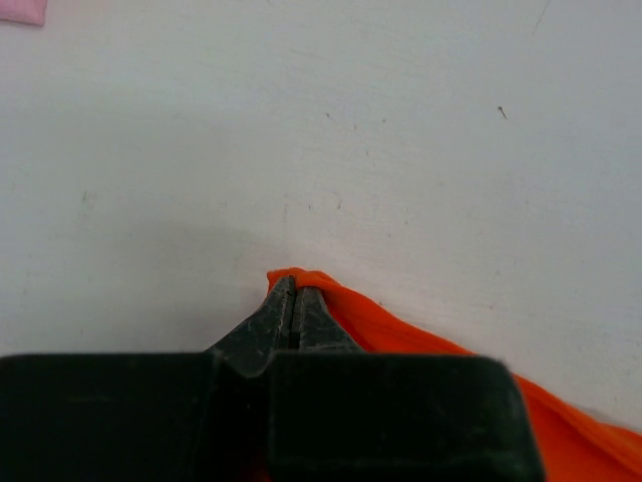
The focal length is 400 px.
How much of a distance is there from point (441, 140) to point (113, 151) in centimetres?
20.2

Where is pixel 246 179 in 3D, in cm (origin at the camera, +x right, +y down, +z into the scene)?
(-3.9, -3.8, 23.1)

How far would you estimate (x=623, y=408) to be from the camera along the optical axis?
0.801 feet

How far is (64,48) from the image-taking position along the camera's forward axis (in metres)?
0.23

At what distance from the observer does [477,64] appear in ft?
0.92

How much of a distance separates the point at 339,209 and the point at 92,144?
5.70 inches

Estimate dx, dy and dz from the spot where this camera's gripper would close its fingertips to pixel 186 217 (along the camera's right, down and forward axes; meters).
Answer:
(-0.066, -0.032, 0.070)

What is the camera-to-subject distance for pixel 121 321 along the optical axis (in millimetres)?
203

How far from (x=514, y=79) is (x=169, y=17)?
0.786ft

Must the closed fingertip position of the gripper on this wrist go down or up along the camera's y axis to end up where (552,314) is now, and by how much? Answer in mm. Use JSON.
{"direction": "down", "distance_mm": 28}

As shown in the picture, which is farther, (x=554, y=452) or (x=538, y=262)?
(x=538, y=262)

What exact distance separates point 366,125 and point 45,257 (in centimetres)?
19.9

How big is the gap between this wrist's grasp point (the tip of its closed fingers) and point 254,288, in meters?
0.07

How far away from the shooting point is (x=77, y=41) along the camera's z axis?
0.23m

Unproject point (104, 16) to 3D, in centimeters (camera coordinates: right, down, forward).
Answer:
(-12.6, -13.8, 23.5)

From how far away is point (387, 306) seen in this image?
0.23 meters

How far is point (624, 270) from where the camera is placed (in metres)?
0.27

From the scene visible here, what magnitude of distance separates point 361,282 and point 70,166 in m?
0.17

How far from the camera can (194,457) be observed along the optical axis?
37mm

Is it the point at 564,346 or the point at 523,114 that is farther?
the point at 523,114

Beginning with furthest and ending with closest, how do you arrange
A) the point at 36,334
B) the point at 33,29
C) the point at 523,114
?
1. the point at 523,114
2. the point at 33,29
3. the point at 36,334

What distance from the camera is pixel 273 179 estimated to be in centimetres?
23.4

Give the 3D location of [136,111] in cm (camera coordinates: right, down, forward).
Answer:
(-10.2, -7.7, 22.7)

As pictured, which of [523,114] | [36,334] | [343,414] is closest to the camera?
[343,414]

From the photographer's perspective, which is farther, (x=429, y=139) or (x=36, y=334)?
(x=429, y=139)

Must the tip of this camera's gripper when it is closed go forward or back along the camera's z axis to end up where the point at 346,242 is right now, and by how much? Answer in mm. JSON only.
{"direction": "forward", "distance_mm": 84}

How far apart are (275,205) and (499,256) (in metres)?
0.14
